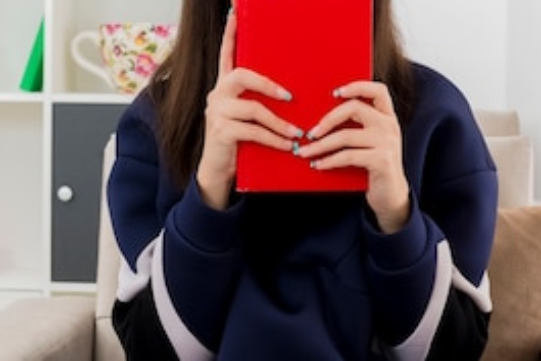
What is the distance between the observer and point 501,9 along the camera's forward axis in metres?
3.10

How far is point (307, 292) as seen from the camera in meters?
1.48

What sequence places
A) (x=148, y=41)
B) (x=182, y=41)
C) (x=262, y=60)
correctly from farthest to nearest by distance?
(x=148, y=41) > (x=182, y=41) > (x=262, y=60)

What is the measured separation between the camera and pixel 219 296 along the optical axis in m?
1.45

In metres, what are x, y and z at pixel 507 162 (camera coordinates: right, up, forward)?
(0.33, 0.03, 2.02)

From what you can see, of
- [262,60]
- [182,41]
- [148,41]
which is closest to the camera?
[262,60]

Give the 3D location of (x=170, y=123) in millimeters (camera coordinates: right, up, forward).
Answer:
(-106, 61, 1581)

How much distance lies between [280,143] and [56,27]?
1.73 metres

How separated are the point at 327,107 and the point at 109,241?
0.66 m

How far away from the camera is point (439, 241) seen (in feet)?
4.78

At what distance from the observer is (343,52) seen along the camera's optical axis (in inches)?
52.6

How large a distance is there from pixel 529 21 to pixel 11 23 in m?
1.14

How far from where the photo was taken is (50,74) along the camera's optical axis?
3.01 m

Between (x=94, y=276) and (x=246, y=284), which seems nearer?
(x=246, y=284)

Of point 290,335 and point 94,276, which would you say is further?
point 94,276

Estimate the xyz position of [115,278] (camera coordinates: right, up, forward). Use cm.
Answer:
(-20, -13, 190)

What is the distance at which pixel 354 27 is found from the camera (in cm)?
133

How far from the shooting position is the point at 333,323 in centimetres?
148

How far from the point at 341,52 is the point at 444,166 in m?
0.27

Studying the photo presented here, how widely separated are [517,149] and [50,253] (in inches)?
49.1

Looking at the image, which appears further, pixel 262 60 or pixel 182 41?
pixel 182 41

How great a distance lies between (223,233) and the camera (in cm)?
142

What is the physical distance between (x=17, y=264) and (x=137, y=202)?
5.93 feet
